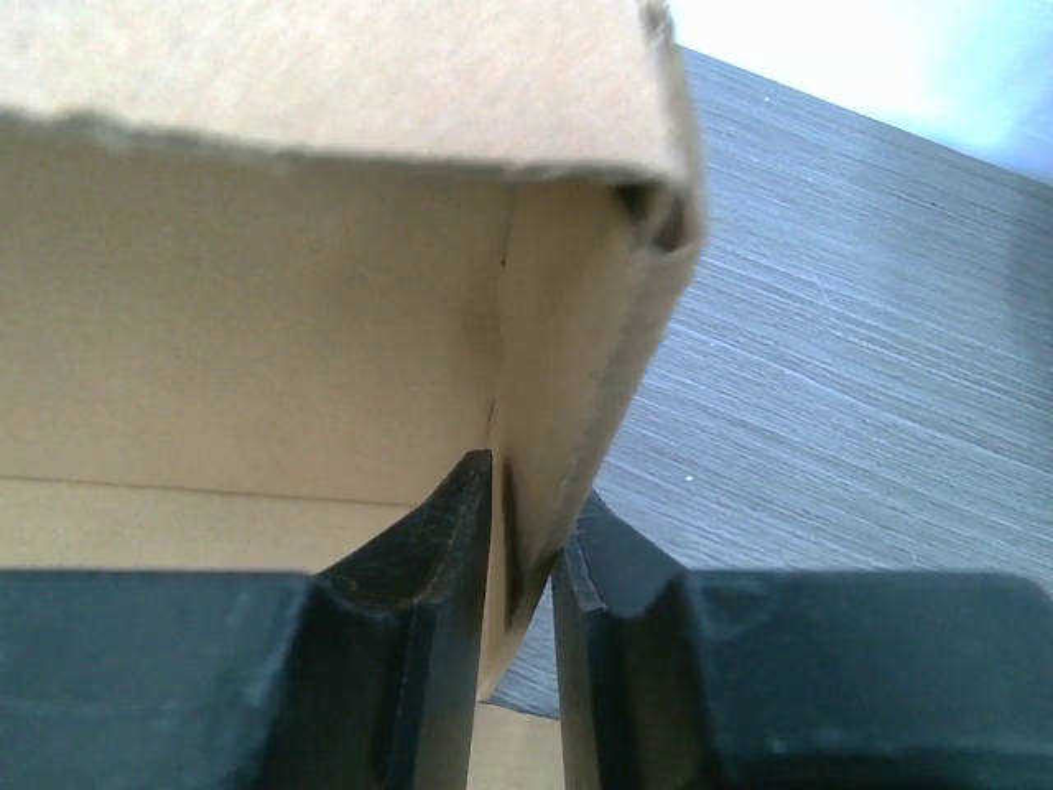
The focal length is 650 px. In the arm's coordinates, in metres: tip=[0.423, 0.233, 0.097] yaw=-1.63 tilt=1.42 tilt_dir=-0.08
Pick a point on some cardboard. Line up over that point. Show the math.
Cardboard: pixel (341, 246)
Where the gripper would land: (488, 568)
Gap right in the picture: about -0.044 m
Gap up in the picture: about 0.043 m
Picture right, in the arm's axes = (cos(yaw), sin(yaw)) = (cos(-1.63), sin(-1.63)) = (-0.059, -0.998)
Picture up, in the arm's axes = (-sin(yaw), cos(yaw)) = (0.998, -0.059)
Move = gap right * picture right + gap up * picture up = -0.044 * (-0.059, -0.998) + 0.043 * (0.998, -0.059) = (0.046, 0.041) m
Goal = tip + move = (0.423, 0.233) + (0.046, 0.041) = (0.469, 0.274) m
Distance to move = sqrt(0.046^2 + 0.041^2) = 0.062 m
Lined up already (within 0.02 m)? 0.062 >= 0.02, so no
